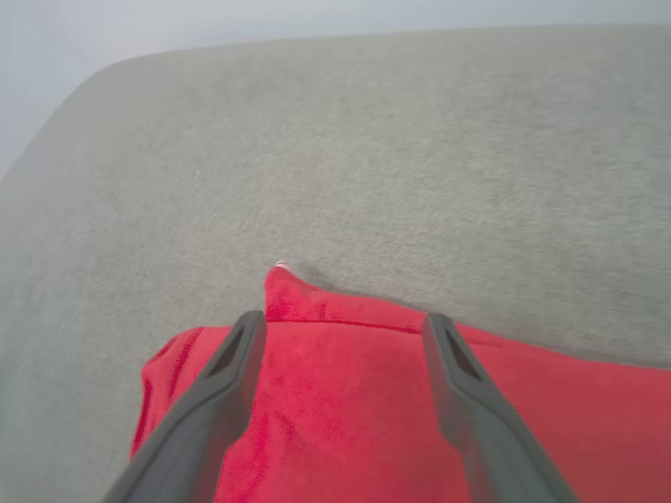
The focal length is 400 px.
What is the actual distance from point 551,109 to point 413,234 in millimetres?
117

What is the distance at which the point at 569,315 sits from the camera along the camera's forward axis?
0.182 m

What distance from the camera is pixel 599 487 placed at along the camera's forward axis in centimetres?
12.9

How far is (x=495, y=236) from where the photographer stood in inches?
8.45

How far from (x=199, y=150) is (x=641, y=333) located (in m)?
0.340

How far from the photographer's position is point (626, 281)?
181 mm

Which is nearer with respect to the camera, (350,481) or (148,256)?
(350,481)

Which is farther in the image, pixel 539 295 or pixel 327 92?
pixel 327 92

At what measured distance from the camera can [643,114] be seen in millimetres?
225

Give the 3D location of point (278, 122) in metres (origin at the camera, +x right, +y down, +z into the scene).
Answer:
(-0.046, -0.106, 0.338)

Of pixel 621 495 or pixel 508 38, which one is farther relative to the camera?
pixel 508 38

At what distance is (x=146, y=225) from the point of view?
0.336m

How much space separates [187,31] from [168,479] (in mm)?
803

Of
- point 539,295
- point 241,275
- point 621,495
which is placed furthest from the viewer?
point 241,275

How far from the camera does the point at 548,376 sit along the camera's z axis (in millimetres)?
150

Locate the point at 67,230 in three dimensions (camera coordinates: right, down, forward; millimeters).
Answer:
(-256, -20, 386)

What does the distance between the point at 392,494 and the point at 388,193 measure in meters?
0.171

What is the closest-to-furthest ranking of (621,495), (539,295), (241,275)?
(621,495) < (539,295) < (241,275)

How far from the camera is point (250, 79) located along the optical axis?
39.8cm

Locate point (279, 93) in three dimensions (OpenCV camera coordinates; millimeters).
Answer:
(-49, -138, 364)

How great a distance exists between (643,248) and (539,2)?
385mm

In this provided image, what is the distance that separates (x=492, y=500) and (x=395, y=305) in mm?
138

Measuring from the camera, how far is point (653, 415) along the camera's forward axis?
134 mm
